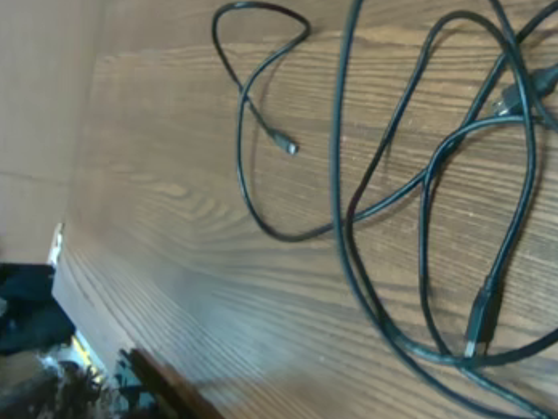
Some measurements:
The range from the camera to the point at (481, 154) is 28.9 cm.
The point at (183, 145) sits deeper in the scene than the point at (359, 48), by 23.6 cm.
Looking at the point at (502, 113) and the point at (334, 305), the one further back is the point at (334, 305).
